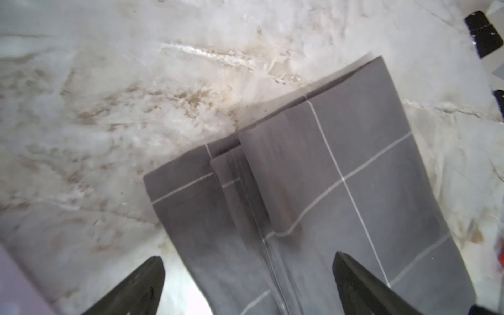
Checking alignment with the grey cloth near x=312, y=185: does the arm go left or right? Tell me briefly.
Right, that's it.
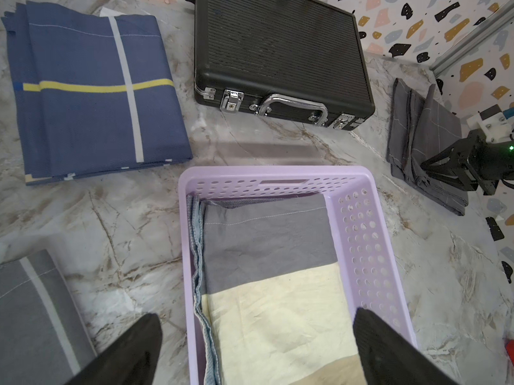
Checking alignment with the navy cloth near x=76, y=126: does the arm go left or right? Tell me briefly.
Left, that's it.
